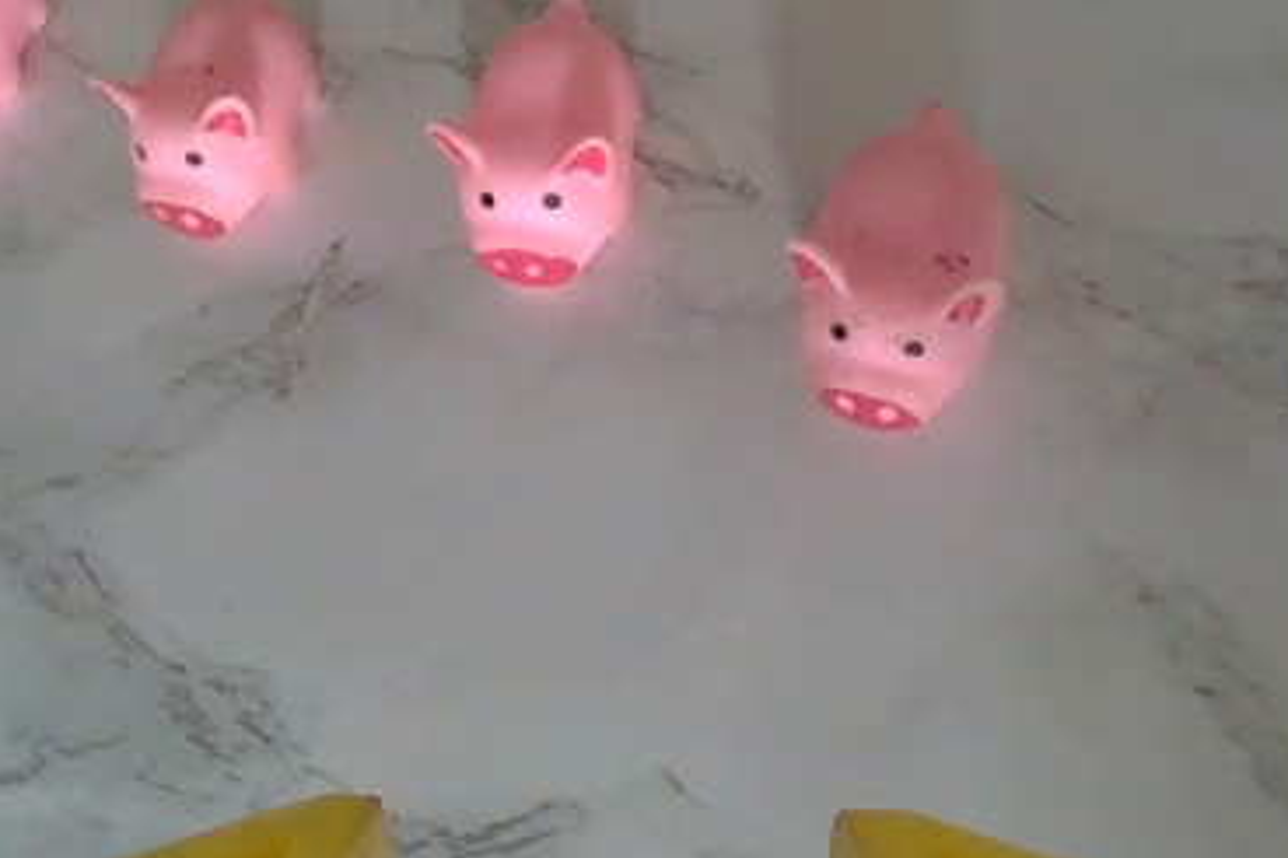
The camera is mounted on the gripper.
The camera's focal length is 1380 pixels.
1. is the pink toy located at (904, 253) too wide for a gripper opening of 60 millimeters? Yes or no?
no
2. Which direction must the pink toy be moved, horizontally, to be centred in the photograph?
left
